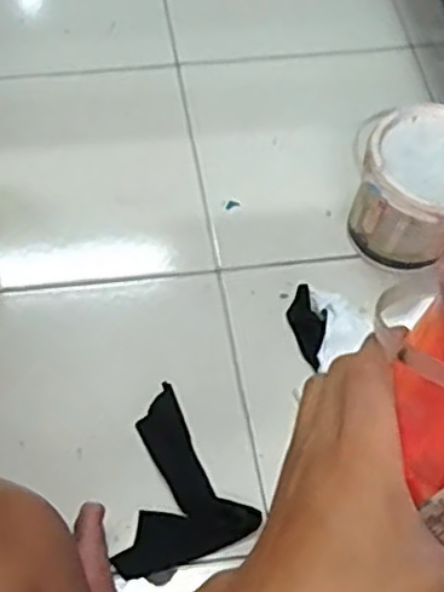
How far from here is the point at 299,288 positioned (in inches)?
31.10

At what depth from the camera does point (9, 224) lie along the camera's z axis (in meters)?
0.808

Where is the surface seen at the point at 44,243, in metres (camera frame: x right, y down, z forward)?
(-0.194, -0.054, 0.808)

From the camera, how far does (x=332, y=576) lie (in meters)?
0.300

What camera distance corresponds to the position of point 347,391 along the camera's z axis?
32.1cm

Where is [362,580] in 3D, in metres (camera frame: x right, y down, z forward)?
(0.056, 0.115, 0.298)

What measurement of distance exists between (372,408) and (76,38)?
2.667 feet

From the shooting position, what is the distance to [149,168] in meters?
0.882

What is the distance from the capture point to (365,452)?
1.010 feet

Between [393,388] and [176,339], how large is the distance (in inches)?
17.80

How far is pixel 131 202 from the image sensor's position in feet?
2.799

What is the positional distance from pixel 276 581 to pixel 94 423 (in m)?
0.431

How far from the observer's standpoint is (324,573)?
30.0 centimetres

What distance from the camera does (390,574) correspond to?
29.8 centimetres

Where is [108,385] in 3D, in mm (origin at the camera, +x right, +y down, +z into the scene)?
(-112, 89, 724)
